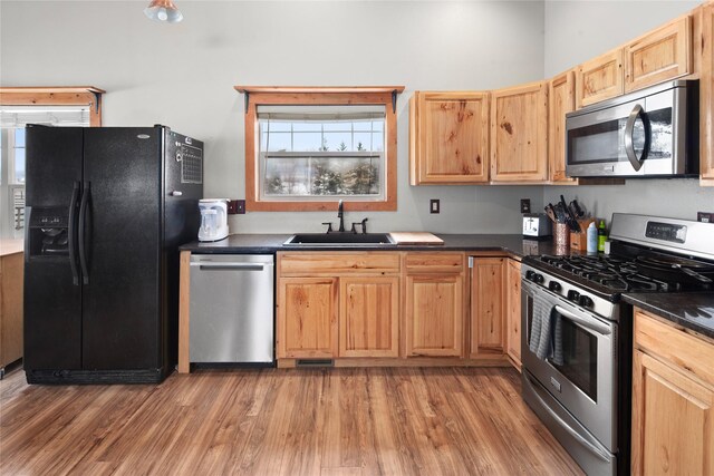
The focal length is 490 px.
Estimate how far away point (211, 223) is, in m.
3.584
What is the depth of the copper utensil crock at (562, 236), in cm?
330.3
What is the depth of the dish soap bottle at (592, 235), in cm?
299.2
